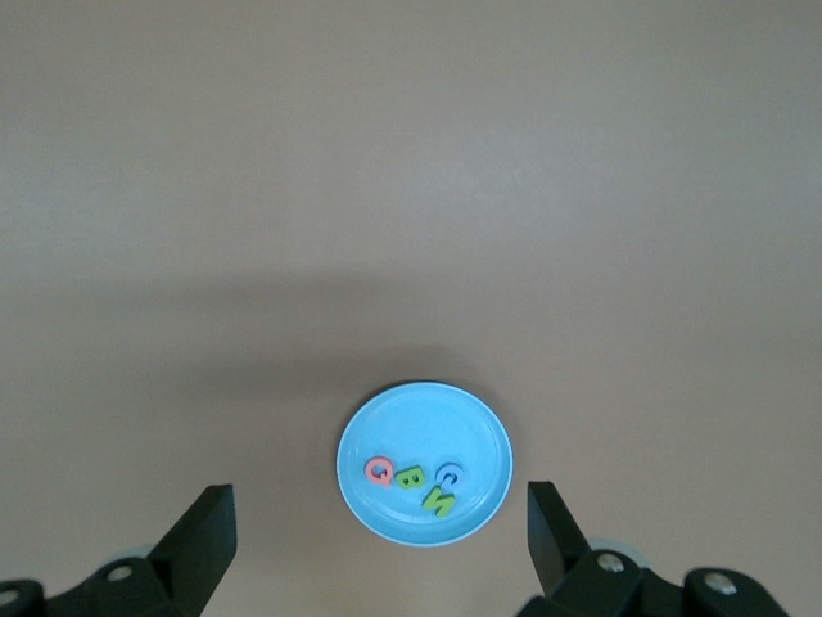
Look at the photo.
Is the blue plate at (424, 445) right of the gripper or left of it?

right

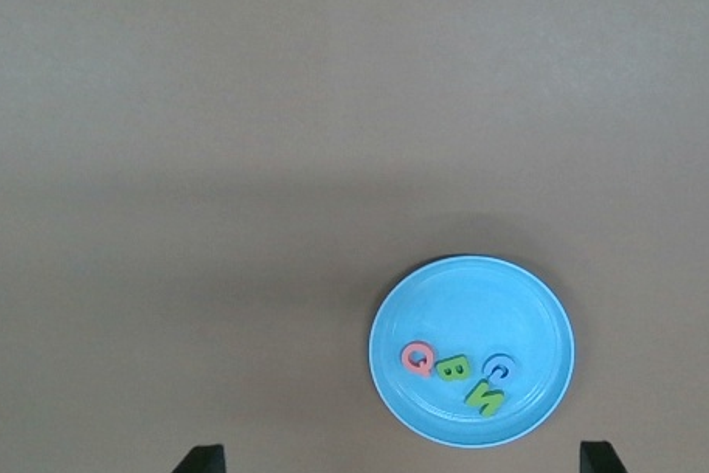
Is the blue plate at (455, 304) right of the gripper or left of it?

right

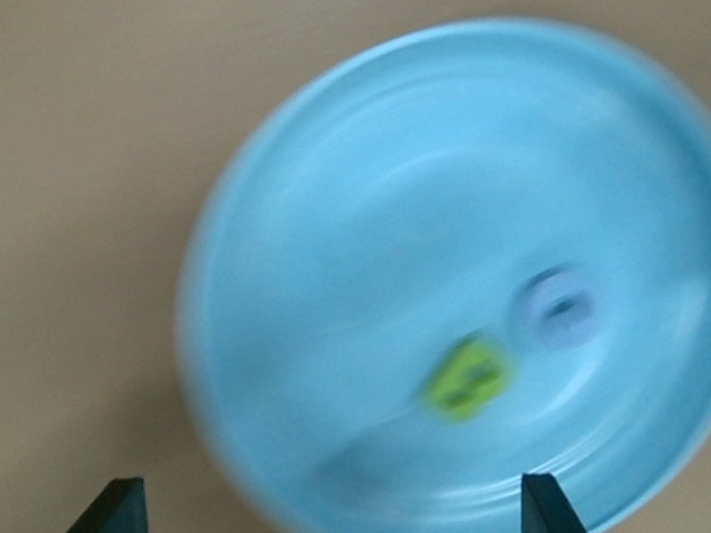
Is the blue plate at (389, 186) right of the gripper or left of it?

right

